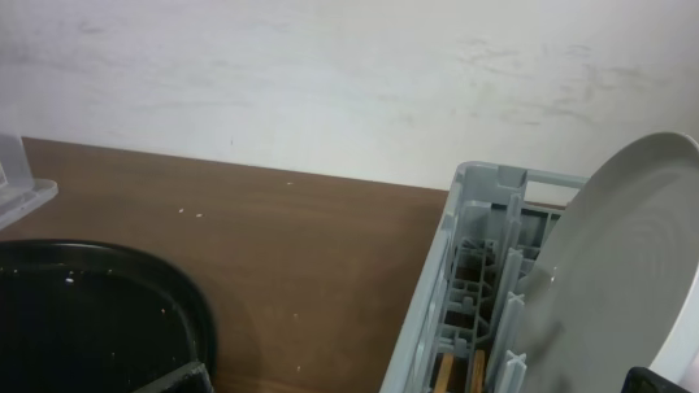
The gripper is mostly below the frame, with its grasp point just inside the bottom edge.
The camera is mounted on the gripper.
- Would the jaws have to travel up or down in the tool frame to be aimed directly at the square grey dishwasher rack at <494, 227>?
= down
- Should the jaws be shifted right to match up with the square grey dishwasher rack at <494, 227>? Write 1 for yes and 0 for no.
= 1
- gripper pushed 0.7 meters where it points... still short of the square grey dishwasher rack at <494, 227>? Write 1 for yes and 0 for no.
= 0
